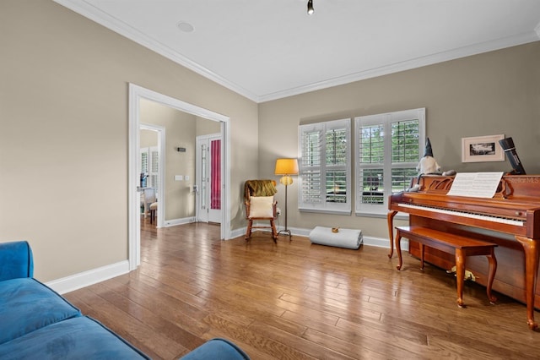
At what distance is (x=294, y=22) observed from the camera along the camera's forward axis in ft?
8.56

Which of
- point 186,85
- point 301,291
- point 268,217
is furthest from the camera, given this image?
point 268,217

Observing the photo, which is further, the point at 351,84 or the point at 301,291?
the point at 351,84

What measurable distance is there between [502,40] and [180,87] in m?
4.25

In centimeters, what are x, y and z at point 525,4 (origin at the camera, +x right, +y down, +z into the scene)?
(258, -177, 234)

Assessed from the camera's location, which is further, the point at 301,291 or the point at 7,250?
the point at 301,291

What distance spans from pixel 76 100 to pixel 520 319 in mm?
4294

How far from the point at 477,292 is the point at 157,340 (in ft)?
9.12

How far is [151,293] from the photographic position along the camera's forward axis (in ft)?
7.14

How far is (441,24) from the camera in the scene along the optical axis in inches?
104

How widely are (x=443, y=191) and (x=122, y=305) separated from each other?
11.2 ft

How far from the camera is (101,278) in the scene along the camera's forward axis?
2.45 metres

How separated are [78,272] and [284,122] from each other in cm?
380

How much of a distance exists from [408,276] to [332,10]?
2.96 m

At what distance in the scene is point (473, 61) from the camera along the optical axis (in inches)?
122

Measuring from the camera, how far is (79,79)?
2.32 meters

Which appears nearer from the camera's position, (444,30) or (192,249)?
(444,30)

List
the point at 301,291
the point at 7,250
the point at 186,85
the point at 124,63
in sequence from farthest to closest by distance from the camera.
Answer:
the point at 186,85
the point at 124,63
the point at 301,291
the point at 7,250

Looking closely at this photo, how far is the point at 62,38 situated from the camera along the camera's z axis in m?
2.22

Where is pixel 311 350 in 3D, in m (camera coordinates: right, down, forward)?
(0.26, 1.06, 1.44)

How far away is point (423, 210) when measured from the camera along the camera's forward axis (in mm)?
2525

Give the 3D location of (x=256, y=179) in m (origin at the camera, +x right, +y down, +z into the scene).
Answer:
(-0.28, -0.01, 4.95)

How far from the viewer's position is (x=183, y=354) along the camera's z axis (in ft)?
4.60
